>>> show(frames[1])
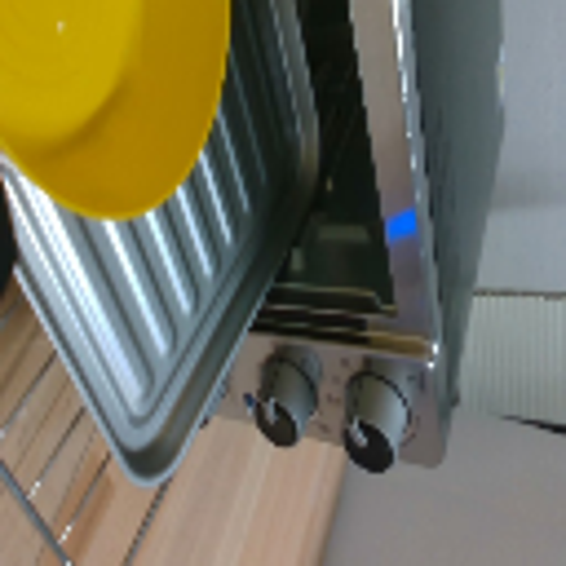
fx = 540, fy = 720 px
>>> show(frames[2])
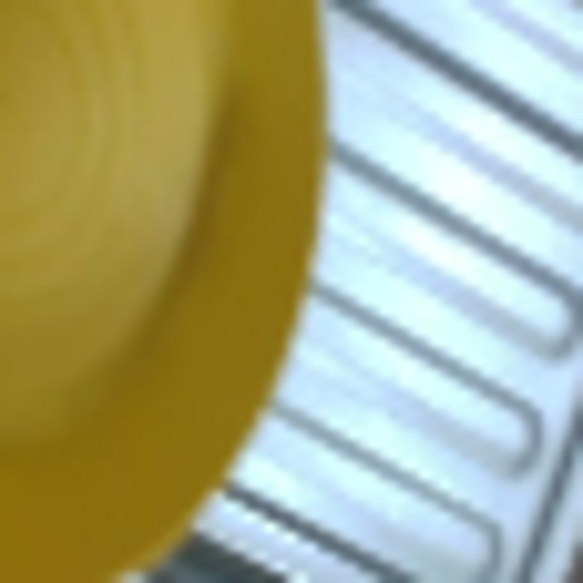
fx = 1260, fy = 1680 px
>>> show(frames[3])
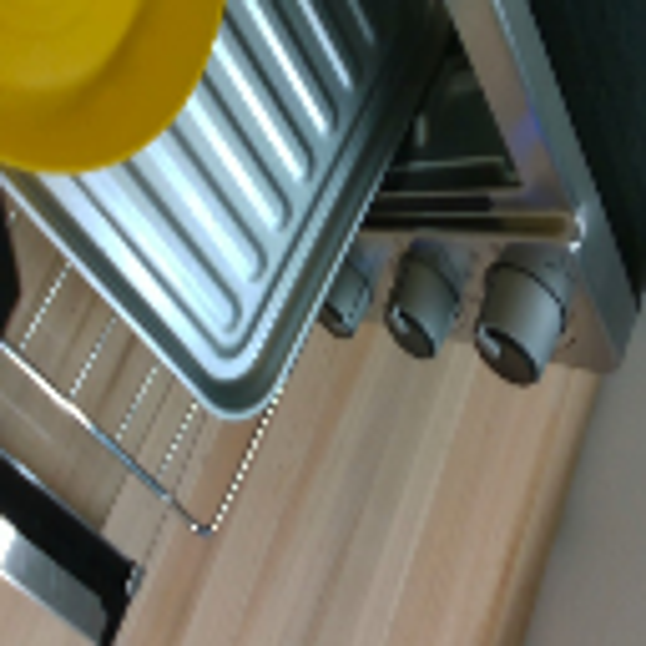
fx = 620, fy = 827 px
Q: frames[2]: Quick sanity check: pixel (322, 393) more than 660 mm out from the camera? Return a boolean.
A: false
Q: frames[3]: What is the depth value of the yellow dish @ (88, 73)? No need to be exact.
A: The yellow dish @ (88, 73) sits about 241 mm away.
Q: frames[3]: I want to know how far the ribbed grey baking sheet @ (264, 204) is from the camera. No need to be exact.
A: About 287 mm from the camera.
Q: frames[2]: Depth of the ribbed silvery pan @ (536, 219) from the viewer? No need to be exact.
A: About 278 mm from the camera.
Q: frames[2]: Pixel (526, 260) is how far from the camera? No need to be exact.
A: That's 279 mm.
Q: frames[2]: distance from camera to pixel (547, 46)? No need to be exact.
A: Depth: 272 mm.
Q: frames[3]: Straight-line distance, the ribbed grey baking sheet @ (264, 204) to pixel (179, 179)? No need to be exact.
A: The distance is about 42 mm.
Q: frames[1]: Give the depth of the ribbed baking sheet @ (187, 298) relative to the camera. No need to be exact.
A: Its depth is about 287 mm.
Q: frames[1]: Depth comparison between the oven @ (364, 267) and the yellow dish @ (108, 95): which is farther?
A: The oven is more distant.
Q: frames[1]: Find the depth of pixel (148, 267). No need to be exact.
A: 261 mm, roughly.
